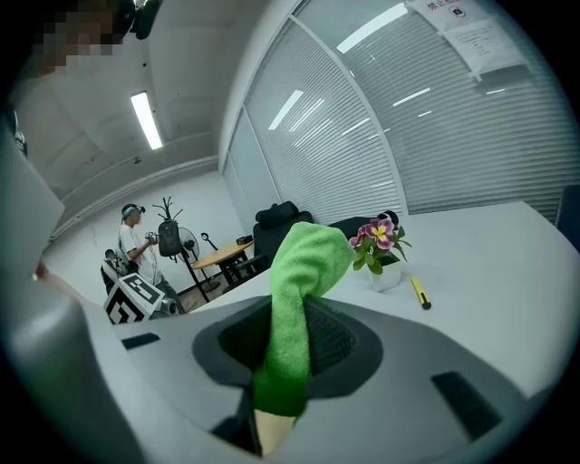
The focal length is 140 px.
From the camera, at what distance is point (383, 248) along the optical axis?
20.5cm

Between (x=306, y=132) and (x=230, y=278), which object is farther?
(x=230, y=278)

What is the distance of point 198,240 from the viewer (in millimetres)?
2894

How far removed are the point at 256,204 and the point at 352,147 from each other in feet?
5.427

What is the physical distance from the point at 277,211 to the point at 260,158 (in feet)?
2.455

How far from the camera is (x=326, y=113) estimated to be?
66.3cm

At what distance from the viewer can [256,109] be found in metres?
1.120

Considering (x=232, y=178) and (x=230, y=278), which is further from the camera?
(x=232, y=178)

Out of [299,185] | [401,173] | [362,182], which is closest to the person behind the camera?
[401,173]

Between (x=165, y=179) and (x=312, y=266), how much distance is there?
3.997 metres

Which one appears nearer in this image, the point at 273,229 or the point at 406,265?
the point at 406,265

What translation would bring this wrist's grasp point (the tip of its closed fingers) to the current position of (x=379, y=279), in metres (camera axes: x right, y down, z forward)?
(0.185, 0.045, 0.129)

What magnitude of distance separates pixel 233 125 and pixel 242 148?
38.2 centimetres

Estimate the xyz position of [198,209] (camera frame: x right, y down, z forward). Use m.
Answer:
(-2.184, -0.493, 2.896)

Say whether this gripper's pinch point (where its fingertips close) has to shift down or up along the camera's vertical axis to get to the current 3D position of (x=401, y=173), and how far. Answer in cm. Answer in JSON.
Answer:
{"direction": "up", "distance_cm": 32.8}

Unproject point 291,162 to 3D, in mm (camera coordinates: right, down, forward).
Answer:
(15, -575, 1091)

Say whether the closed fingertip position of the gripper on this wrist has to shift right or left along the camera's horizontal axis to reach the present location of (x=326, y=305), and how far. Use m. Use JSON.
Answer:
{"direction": "right", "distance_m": 0.033}

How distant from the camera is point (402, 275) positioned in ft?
0.838

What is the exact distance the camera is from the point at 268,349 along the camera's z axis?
9.4 cm

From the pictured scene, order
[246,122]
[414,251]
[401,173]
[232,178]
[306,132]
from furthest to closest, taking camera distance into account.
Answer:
[232,178] > [246,122] > [306,132] > [401,173] > [414,251]

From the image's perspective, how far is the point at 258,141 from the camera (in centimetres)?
133.3

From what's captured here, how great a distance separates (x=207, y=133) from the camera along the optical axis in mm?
2356

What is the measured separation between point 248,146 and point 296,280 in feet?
6.191

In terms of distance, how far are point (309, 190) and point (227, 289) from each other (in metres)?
1.181

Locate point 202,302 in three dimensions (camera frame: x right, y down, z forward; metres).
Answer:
(-1.552, 1.282, 2.038)

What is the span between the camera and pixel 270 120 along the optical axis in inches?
41.40

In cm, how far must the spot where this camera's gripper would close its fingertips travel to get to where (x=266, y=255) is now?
99.7
